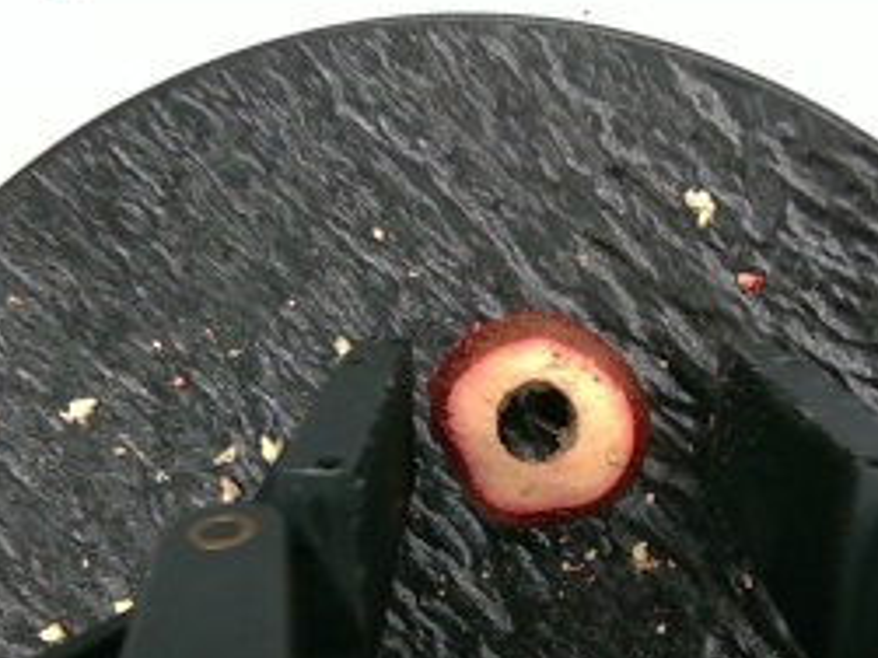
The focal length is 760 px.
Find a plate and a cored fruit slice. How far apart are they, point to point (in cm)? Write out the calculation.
Plate: at (110, 271), depth: about 12.3 cm
Cored fruit slice: at (540, 421), depth: about 10.5 cm
Offset across the image: about 7.2 cm
Depth offset = 12.3 - 10.5 = 1.8 cm
Straight-line distance = sqrt(offset across the image^2 + depth offset^2) = sqrt(7.2^2 + 1.8^2) = 7.4 cm
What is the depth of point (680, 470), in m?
0.12
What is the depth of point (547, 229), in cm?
11.9
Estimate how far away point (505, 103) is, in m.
0.12
